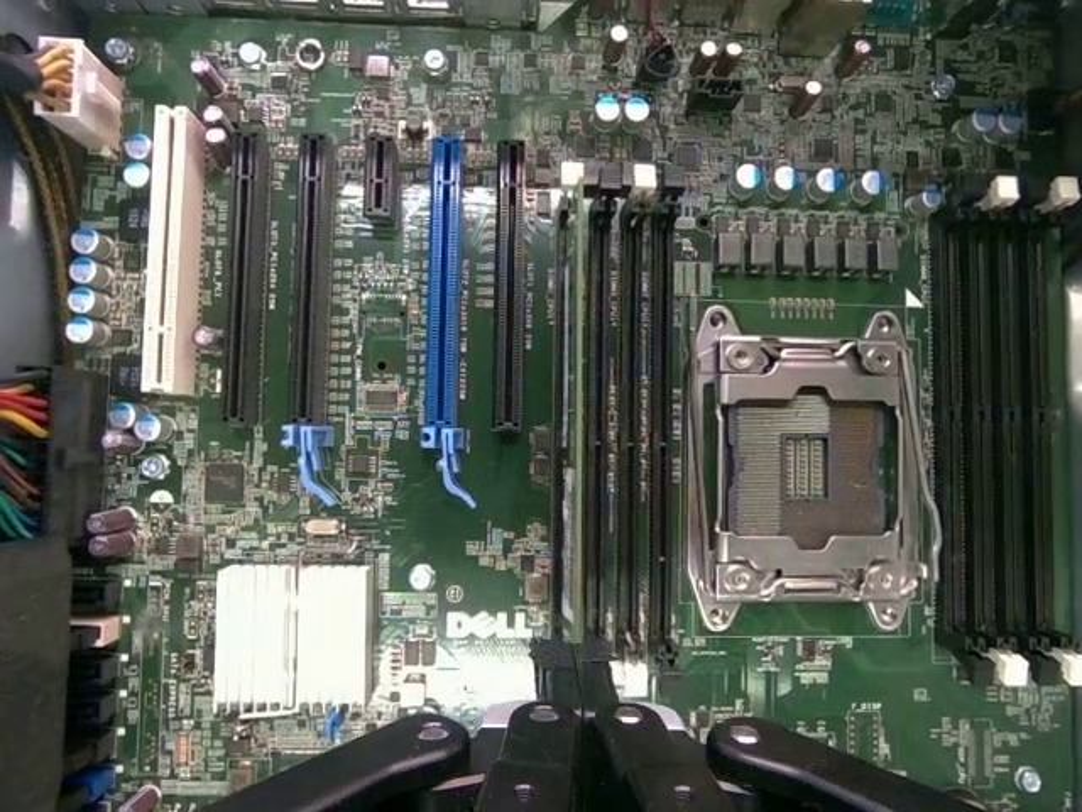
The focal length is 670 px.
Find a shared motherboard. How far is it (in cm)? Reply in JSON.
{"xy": [629, 329], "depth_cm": 21.4}
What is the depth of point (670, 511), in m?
0.21
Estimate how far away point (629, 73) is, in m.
0.22
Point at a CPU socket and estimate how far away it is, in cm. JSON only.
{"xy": [814, 508], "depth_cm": 21.3}
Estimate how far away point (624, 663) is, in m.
0.20
